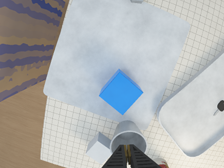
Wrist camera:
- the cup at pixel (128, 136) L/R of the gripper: right
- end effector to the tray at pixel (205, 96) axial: 10.1 inches
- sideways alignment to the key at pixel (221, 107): right 10.7 inches
